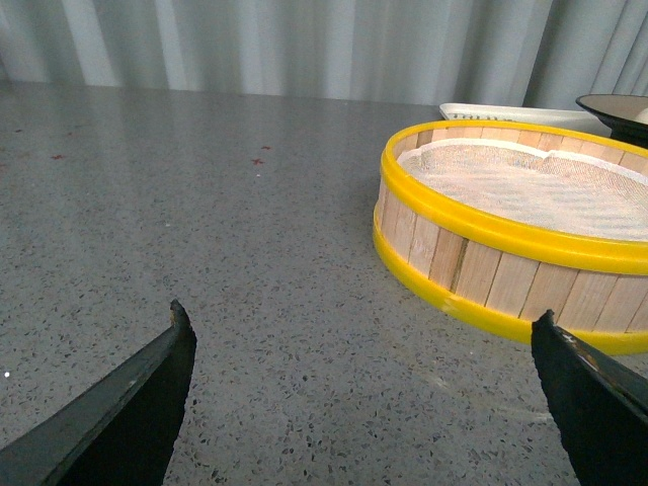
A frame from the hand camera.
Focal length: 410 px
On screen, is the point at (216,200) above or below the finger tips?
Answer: above
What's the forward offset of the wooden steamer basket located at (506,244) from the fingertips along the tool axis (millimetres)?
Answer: 94 mm
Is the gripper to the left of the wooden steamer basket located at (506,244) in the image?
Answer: yes
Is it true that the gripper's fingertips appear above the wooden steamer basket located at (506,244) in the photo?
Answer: no
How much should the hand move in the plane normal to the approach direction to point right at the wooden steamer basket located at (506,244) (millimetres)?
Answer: right by 81 mm, down by 27 mm
